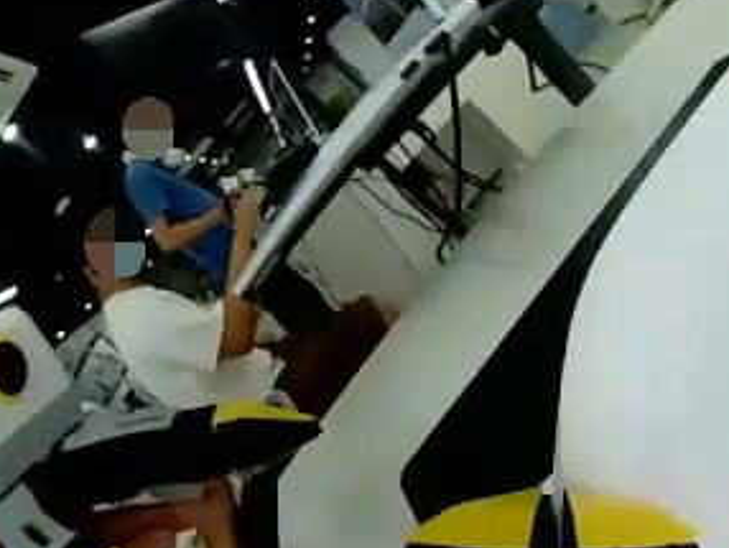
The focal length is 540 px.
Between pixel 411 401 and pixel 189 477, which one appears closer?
pixel 189 477

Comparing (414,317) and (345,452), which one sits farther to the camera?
(414,317)

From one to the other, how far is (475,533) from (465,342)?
0.219 m

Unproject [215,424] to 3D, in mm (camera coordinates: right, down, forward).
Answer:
(-68, 63, 224)

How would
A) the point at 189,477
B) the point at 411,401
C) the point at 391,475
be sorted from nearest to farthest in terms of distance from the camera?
the point at 189,477, the point at 391,475, the point at 411,401

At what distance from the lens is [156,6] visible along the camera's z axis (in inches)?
57.93

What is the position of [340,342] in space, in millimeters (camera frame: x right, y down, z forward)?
(-66, 174, 1386)

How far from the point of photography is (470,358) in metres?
0.291

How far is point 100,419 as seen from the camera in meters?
0.245

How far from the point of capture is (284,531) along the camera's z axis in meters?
0.367

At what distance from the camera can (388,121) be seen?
1.191 ft

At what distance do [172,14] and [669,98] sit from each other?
1.614m

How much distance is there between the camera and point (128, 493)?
228mm

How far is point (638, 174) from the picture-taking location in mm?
263

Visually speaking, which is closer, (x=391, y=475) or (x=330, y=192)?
(x=391, y=475)

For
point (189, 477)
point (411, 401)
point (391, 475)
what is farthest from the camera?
point (411, 401)

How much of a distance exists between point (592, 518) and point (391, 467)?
0.679ft

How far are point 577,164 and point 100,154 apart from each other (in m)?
4.706

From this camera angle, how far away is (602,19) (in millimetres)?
3244

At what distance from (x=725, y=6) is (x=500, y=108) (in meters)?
1.490

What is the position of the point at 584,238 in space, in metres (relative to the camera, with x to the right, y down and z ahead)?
(0.116, -0.019, 0.268)

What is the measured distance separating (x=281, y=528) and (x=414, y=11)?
0.394 m

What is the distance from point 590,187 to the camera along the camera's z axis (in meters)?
0.302
